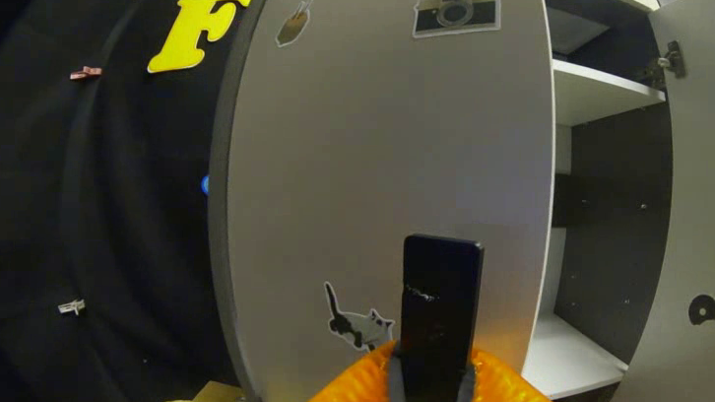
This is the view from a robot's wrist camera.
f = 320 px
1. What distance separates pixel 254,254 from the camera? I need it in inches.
About 9.9 in from the camera.
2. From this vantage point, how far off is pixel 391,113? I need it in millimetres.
Roughly 171 mm.
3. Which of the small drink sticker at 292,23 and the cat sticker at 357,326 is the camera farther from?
The small drink sticker is further.
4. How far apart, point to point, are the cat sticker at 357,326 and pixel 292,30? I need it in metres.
My estimate is 0.270 m.
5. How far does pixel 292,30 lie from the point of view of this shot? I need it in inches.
Around 9.3 in.
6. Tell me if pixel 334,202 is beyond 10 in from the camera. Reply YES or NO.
NO.
